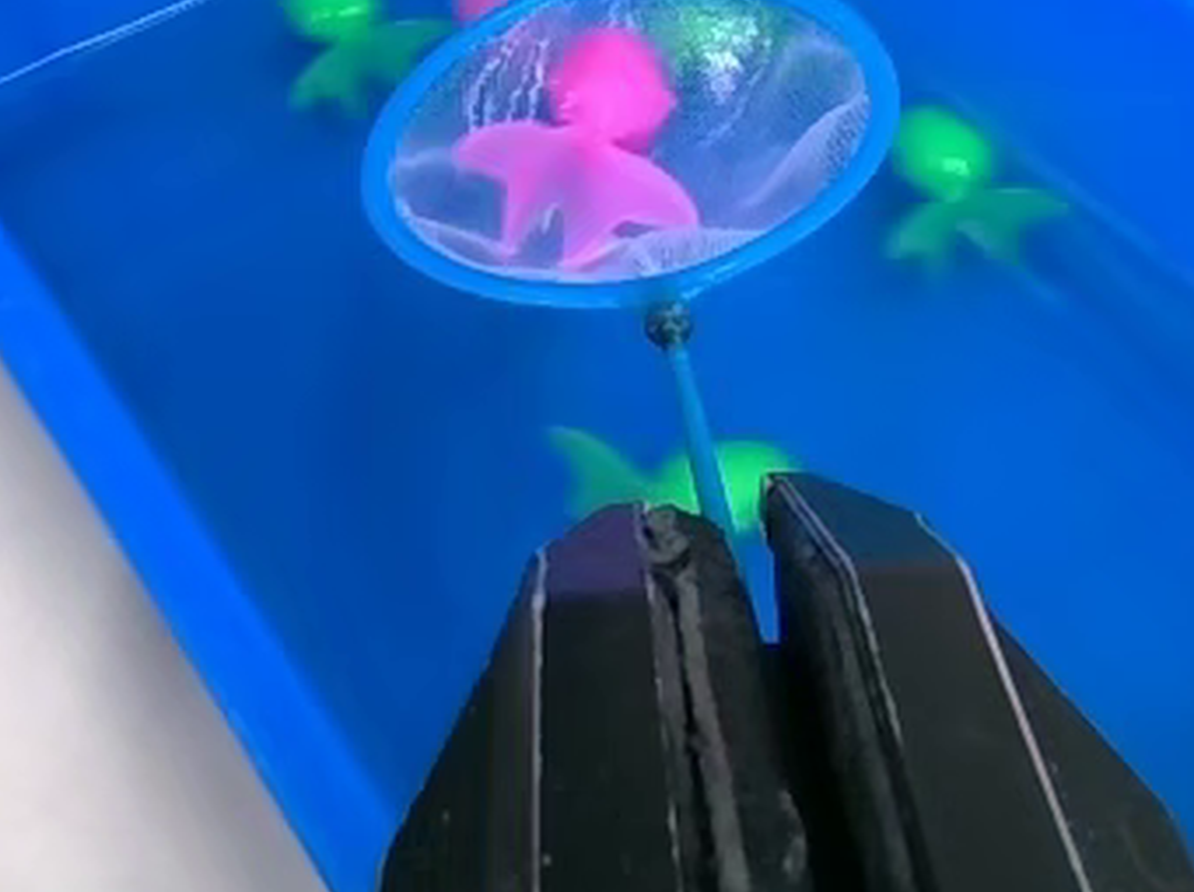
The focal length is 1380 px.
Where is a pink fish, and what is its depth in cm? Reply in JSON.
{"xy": [575, 169], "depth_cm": 19.3}
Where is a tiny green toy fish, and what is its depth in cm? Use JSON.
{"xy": [327, 1], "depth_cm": 27.0}
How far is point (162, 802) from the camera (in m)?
0.204
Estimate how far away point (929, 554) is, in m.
0.076
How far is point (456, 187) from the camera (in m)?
0.193
